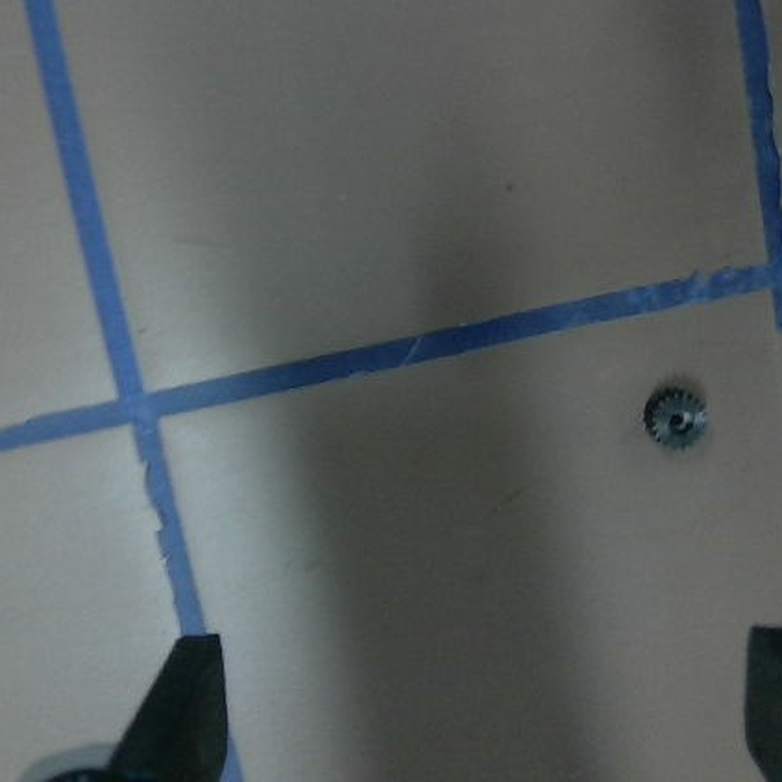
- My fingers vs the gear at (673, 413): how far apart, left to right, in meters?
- 0.084m to the right
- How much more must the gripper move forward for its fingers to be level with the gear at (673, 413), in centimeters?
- 16.4cm
